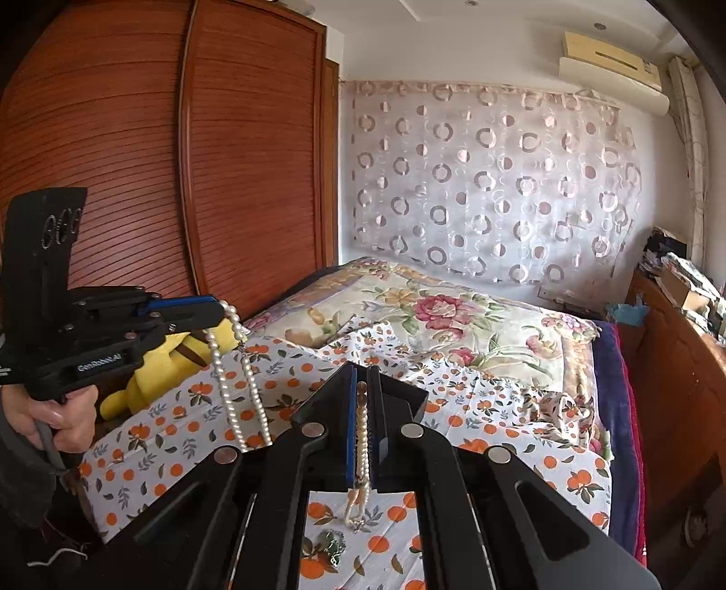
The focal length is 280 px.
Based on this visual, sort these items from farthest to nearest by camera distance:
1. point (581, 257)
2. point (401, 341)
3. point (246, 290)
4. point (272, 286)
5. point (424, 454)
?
1. point (581, 257)
2. point (272, 286)
3. point (246, 290)
4. point (401, 341)
5. point (424, 454)

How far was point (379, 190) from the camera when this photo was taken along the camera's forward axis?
213.5 cm

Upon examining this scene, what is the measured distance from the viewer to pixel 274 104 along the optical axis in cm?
90.2

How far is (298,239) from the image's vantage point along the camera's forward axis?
1.30 meters

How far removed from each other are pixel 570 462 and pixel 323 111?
5.094 ft

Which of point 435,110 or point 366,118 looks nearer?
point 435,110

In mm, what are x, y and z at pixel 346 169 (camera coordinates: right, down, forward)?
(-125, -1168, 2181)

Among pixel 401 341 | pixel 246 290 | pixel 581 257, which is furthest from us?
pixel 581 257

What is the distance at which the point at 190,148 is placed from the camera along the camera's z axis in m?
0.68

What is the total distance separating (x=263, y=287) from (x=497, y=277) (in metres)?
1.66

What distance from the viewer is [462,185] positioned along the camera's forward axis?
1.80m

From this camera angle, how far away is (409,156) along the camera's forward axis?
6.210 ft

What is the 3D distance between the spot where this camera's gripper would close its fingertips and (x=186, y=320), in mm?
117

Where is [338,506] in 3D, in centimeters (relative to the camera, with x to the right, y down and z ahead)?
(-2.6, 22.3, 25.3)

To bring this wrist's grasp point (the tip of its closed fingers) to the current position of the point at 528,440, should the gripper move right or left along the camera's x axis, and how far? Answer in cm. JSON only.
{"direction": "right", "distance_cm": 23.5}

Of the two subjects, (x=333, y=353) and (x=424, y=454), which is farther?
(x=333, y=353)

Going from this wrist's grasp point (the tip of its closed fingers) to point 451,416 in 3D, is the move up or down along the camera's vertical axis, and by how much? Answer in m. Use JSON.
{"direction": "down", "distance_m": 0.122}

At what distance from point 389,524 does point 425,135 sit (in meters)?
2.18

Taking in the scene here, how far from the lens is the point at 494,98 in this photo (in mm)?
1376

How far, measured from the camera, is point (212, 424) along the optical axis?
0.34 m

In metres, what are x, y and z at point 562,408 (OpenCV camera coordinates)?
(0.570, 0.289, 0.604)

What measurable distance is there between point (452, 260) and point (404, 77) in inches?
60.56

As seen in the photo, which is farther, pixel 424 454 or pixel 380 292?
pixel 380 292

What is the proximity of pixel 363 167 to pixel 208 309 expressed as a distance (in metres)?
2.26

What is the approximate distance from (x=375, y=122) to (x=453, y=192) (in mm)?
852

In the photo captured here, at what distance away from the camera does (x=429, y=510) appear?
2.02 inches

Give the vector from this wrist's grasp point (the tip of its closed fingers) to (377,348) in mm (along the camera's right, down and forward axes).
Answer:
(52, 105, 809)
